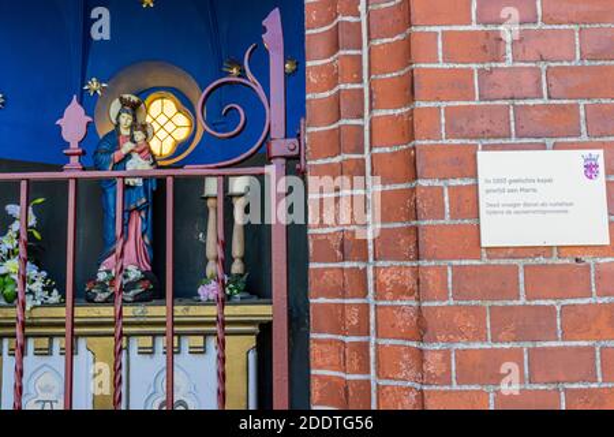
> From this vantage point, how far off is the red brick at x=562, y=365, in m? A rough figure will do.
1.43 metres
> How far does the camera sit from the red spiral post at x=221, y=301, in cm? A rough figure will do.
157 centimetres
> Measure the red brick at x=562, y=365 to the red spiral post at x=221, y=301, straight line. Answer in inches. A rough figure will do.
21 inches
